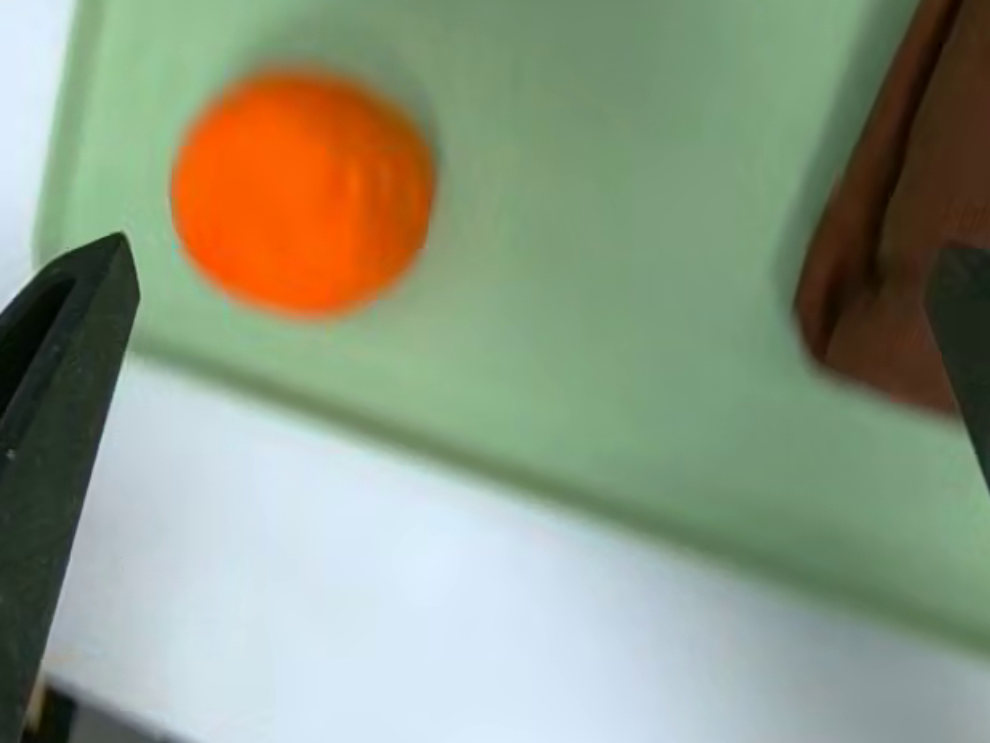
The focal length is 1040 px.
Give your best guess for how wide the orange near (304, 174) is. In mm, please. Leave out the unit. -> 72
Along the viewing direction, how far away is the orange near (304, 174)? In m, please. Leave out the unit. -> 0.28
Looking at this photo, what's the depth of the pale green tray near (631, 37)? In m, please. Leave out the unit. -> 0.32
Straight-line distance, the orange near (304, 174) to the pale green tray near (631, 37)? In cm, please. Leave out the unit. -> 11
